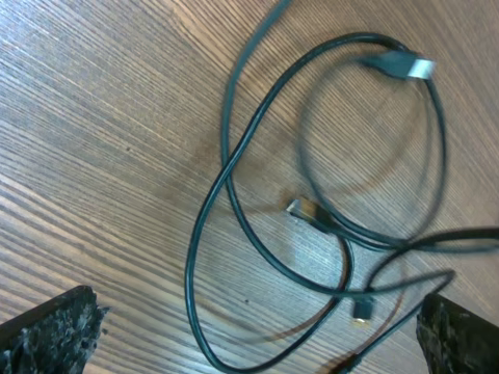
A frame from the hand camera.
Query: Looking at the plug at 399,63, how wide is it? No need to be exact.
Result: 0.02 meters
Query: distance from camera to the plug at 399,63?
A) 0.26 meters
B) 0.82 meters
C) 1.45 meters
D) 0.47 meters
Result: A
